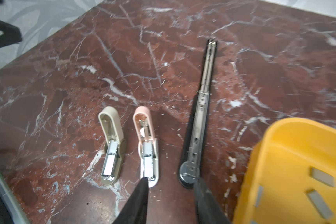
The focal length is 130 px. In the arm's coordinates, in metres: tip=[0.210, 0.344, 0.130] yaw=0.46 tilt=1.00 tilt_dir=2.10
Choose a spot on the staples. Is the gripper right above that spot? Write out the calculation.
Staples: at (322, 177)
Where the gripper would land: (177, 186)
Gap right in the image ≈ 0.203 m
Gap up in the image ≈ 0.008 m
Image right, in the arm's axes = (cos(yaw), sin(yaw)) = (cos(0.46), sin(0.46)) = (0.896, 0.444)
Image up, in the arm's axes = (-sin(yaw), cos(yaw)) = (-0.444, 0.896)
Move = gap right · image right + gap up · image up = 0.203 · (0.896, 0.444) + 0.008 · (-0.444, 0.896) = (0.178, 0.097) m
Goal = tip + move = (0.210, 0.344) + (0.178, 0.097) = (0.388, 0.441) m
Length of the move = √(0.178² + 0.097²) = 0.203 m
Lined up (within 0.02 m)? 0.203 ≥ 0.02, so no
